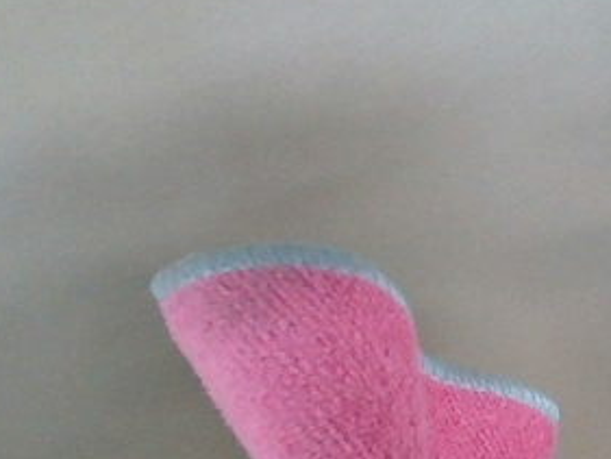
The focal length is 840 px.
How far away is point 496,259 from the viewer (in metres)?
0.33

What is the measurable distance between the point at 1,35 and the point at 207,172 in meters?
0.09

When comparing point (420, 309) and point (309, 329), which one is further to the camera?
point (420, 309)

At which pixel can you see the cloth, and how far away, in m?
(318,444), 0.141 m

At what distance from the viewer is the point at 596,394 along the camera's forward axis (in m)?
0.34

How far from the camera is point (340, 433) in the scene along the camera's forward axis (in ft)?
0.47

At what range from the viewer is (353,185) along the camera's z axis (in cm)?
33.4

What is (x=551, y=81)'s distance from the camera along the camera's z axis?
31.6 centimetres

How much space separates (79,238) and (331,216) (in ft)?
0.32

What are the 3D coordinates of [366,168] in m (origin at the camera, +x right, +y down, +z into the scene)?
(0.024, -0.024, 0.331)

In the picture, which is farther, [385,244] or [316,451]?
[385,244]

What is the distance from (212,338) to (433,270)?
191mm

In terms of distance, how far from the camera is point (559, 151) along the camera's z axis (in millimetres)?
321

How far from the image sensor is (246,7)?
12.73 inches

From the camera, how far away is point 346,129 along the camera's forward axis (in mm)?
329

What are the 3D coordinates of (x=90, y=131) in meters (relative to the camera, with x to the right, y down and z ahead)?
(-0.079, -0.036, 0.340)

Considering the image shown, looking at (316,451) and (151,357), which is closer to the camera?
(316,451)

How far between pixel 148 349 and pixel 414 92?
150 mm
